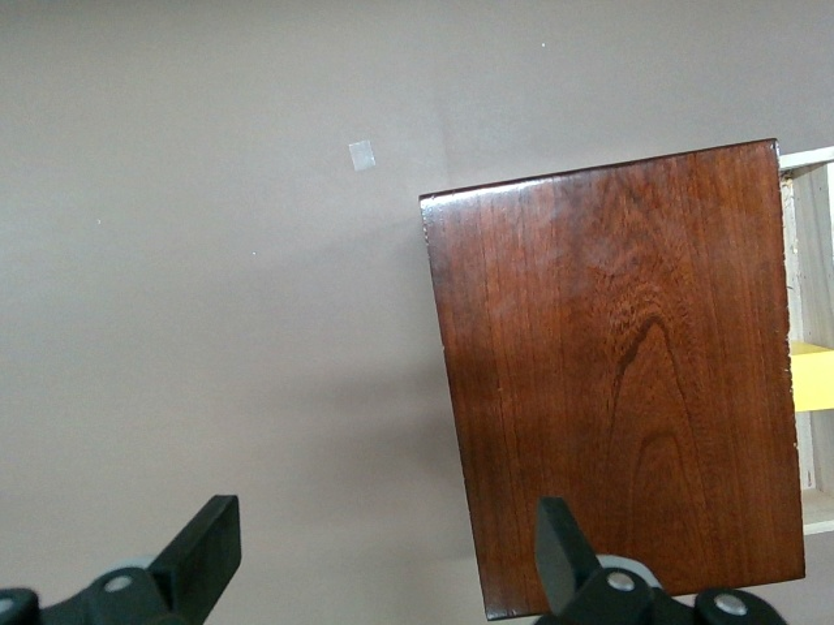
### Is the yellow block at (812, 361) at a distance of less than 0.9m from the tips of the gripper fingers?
Yes

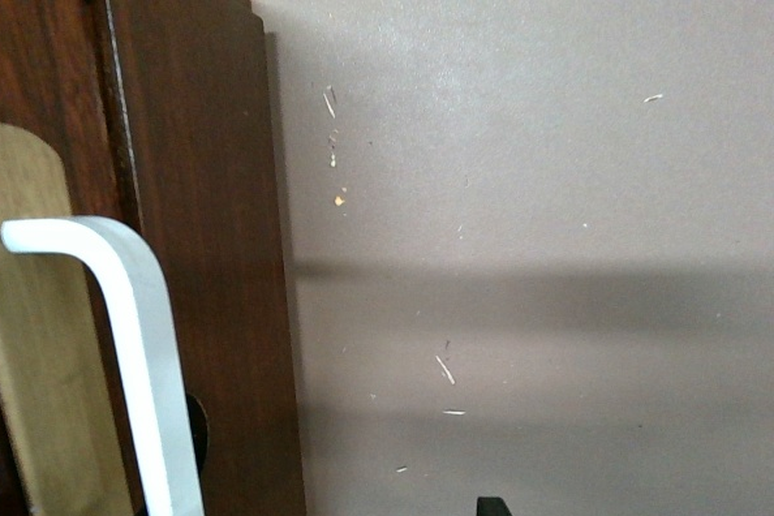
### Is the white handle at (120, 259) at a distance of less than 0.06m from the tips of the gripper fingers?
No

